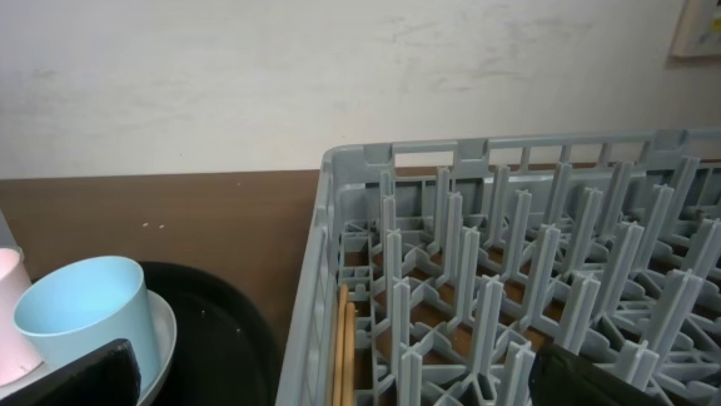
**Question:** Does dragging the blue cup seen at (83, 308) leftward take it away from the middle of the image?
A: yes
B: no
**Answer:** A

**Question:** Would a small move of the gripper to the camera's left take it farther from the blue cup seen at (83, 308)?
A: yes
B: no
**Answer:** B

